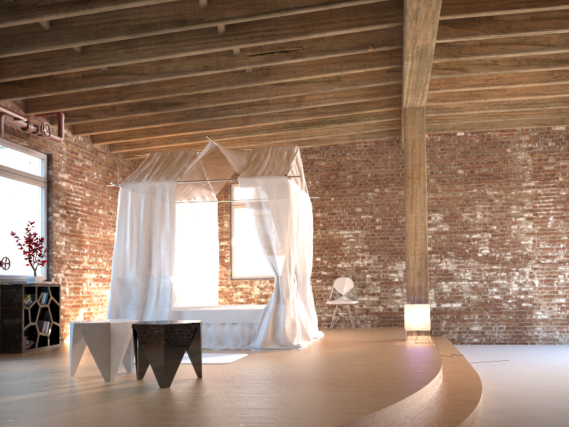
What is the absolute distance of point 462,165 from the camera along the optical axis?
1051cm

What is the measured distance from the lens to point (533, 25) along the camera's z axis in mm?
6463

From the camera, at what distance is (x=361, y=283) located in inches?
417

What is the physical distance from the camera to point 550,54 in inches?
297

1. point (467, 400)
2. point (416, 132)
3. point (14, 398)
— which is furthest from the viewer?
point (416, 132)

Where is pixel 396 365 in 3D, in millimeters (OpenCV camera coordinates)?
(1060, 1427, 5530)

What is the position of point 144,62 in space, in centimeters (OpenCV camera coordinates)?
(-164, -175, 725)

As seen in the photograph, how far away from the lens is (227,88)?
303 inches

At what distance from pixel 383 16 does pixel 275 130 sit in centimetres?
396

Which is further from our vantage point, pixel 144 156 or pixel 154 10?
pixel 144 156

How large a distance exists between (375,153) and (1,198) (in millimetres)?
6124

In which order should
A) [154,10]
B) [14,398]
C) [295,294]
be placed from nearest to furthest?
[14,398] < [154,10] < [295,294]

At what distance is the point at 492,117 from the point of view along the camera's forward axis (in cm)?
988

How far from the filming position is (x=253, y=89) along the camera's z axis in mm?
8209

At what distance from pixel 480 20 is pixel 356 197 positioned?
465 centimetres

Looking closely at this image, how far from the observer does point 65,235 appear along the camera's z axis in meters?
8.91

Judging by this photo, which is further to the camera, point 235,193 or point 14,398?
point 235,193

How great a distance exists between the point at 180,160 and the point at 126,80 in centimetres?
144

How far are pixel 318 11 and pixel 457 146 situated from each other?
201 inches

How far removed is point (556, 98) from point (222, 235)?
603cm

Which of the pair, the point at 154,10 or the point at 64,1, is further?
the point at 154,10

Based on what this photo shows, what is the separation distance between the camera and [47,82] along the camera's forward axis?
7466mm

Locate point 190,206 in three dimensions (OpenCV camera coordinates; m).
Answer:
(-1.48, -0.11, 9.53)
